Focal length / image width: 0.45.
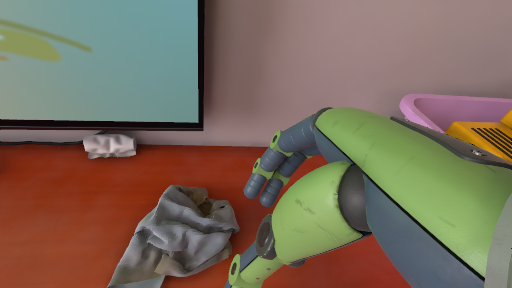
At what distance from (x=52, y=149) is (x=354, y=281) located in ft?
1.751

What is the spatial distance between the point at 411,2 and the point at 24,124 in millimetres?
576

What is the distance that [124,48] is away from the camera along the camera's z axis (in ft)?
0.911

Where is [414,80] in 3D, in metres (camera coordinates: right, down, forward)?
(0.302, -0.121, 0.455)

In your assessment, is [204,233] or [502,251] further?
[204,233]

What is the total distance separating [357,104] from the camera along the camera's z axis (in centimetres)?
47.5

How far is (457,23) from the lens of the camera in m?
0.391

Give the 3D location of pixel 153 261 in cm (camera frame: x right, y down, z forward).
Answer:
(-12.9, 14.8, 30.1)

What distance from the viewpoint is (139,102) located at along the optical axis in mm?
326

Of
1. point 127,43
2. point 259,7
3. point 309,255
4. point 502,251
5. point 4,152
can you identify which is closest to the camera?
point 502,251

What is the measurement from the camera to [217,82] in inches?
15.83

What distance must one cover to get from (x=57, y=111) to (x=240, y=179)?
0.930 feet

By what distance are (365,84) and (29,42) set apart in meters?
0.487

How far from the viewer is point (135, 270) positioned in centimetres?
29.6

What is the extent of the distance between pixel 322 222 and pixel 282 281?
11.01 inches

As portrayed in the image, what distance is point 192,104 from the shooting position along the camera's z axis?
343 mm

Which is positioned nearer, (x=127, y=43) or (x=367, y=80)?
(x=127, y=43)

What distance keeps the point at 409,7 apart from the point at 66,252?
23.19 inches

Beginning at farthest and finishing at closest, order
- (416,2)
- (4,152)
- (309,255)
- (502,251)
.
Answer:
(4,152), (416,2), (309,255), (502,251)

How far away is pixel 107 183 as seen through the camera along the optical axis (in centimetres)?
38.5

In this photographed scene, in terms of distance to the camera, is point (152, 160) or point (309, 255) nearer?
point (309, 255)

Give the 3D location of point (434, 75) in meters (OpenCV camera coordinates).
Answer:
(0.339, -0.130, 0.453)

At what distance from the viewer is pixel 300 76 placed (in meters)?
0.416
